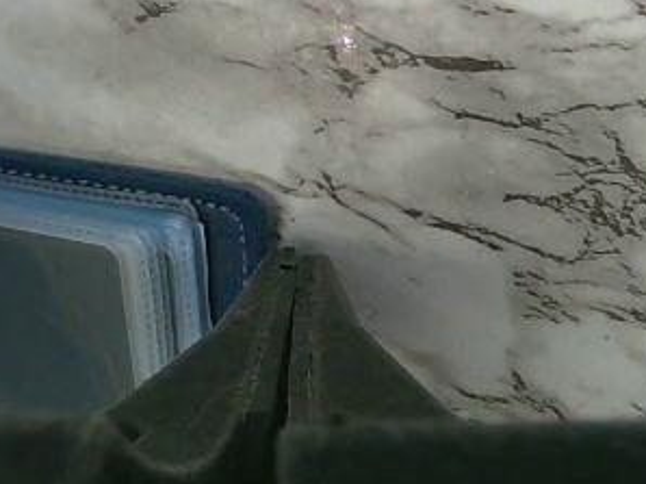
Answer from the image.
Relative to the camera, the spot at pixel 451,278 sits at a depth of 0.145 metres.
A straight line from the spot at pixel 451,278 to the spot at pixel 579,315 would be 0.022 metres long.
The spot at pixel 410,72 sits 0.131 metres from the camera.
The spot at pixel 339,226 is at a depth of 0.147 metres.
